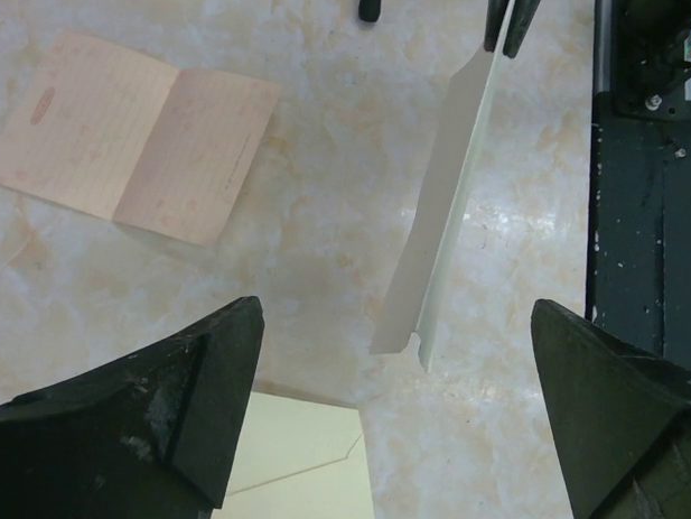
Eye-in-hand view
Prompt: the depth at the tan-brown creased ruled sheet seen at (129, 142), in inches?
Response: 15.3

Prompt: For my lab report, what is the width of the tan-brown creased ruled sheet seen at (129, 142), in inches?
Response: 5.5

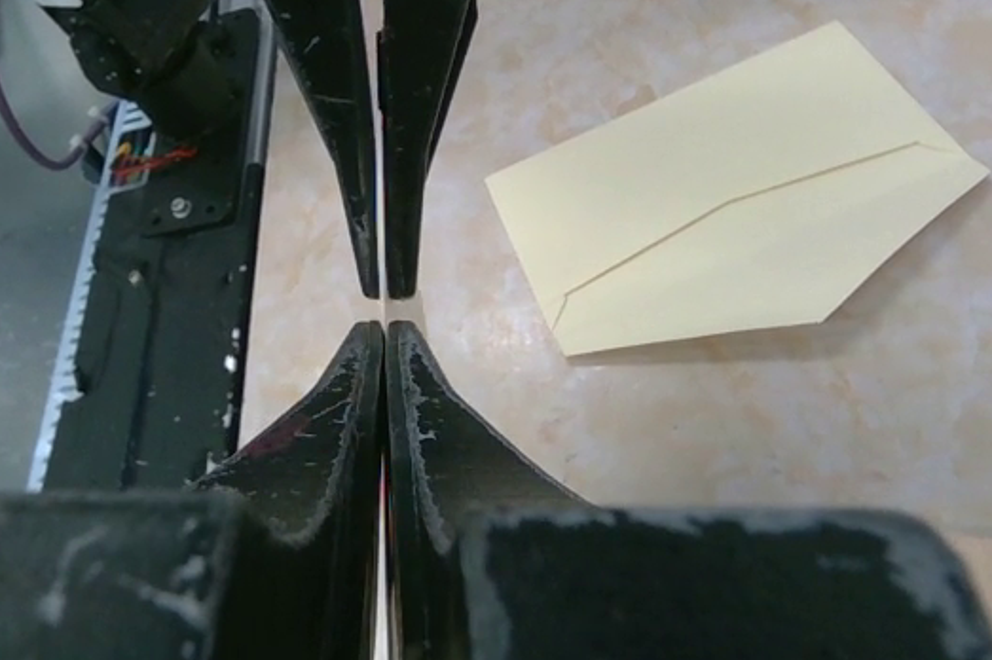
Prompt: the depth at the envelope seen at (700, 222), in inches?
Response: 16.7

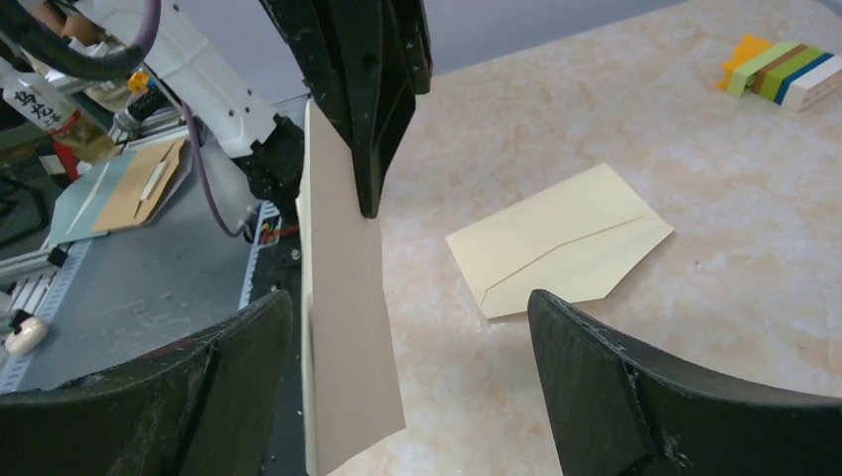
Prompt: the depth at the envelope seen at (565, 242), in inches?
Response: 18.9

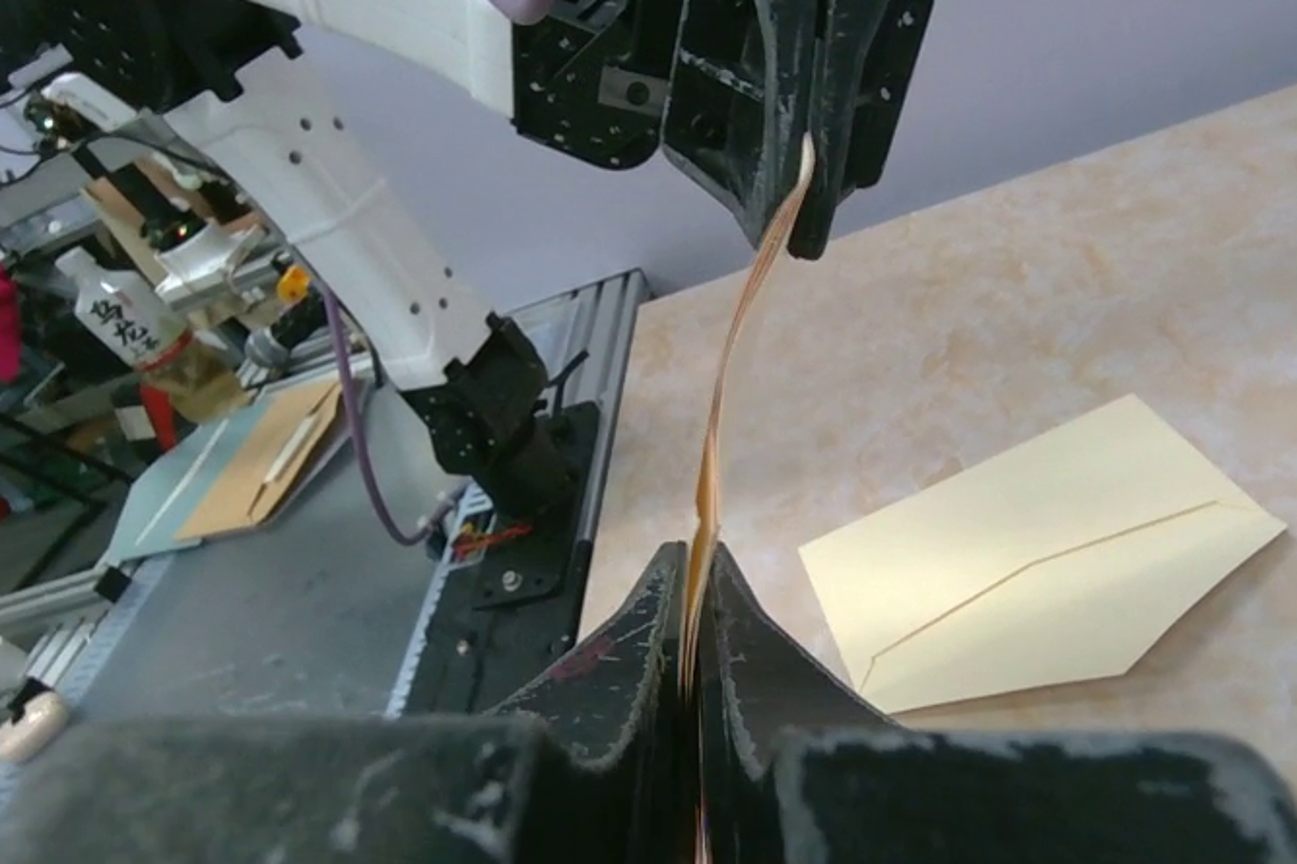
Prompt: the depth at the envelope seen at (1010, 583), in inches?
Response: 17.2

